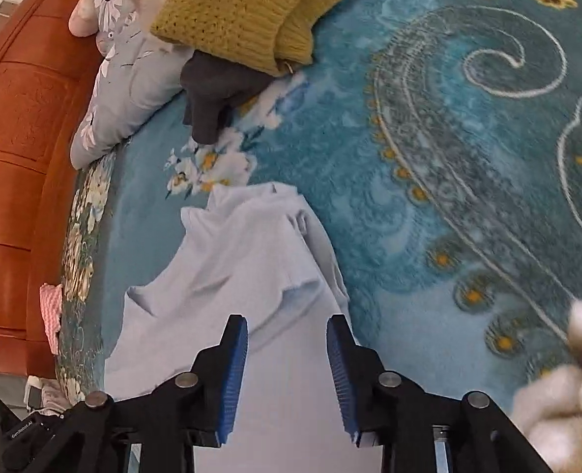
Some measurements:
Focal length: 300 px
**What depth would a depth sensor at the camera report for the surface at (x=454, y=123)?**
~5.6 in

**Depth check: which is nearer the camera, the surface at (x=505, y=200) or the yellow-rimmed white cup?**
can't see any yellow-rimmed white cup

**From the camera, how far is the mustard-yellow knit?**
~7.3 in

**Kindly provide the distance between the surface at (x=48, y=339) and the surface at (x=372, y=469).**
~38.2 in

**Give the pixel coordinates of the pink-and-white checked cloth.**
(x=51, y=311)

